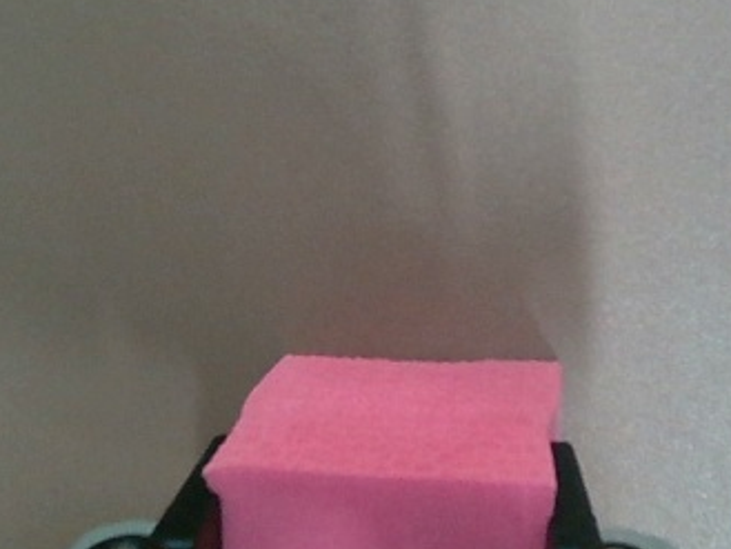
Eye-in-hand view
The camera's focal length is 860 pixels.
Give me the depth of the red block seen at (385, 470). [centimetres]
13.2 cm

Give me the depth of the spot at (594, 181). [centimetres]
17.3 cm

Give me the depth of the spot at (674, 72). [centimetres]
16.6 cm

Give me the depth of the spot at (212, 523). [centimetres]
13.8 cm

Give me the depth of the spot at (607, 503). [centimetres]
18.5 cm

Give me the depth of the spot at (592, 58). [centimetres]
16.9 cm

